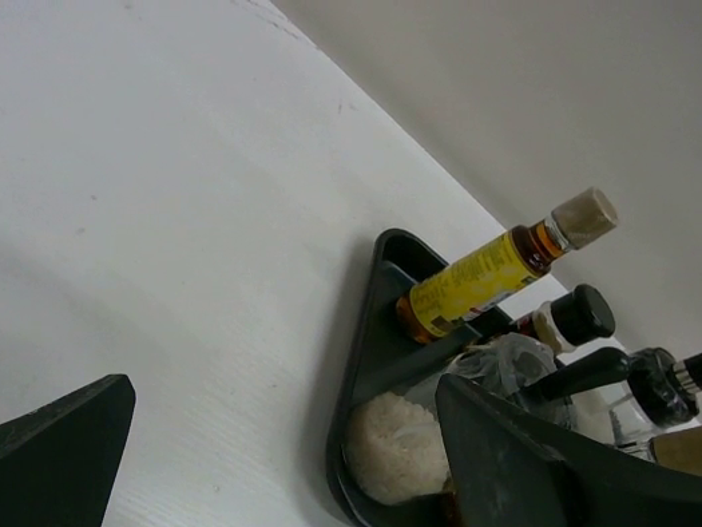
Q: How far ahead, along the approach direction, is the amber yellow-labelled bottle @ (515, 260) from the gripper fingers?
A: ~0.155 meters.
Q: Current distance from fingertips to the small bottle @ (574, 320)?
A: ~0.278 meters.
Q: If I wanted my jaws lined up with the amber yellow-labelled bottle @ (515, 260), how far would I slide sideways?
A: 0.139 meters right.
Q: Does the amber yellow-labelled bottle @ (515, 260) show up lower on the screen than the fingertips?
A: No.
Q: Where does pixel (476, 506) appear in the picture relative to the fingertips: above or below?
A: Below.
